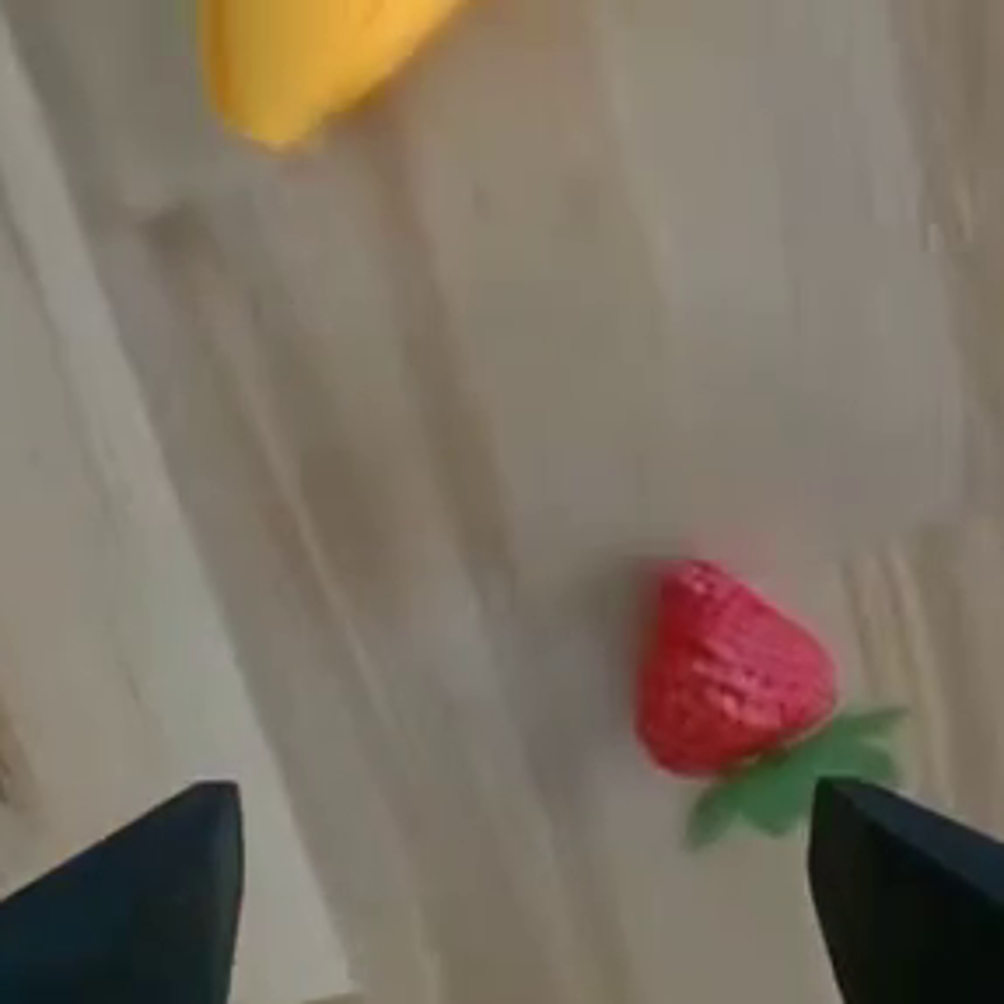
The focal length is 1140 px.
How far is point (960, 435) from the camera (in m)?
0.19
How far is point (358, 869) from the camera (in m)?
0.21
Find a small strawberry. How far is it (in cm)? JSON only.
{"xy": [736, 680], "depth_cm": 18.6}
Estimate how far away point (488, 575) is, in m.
0.20
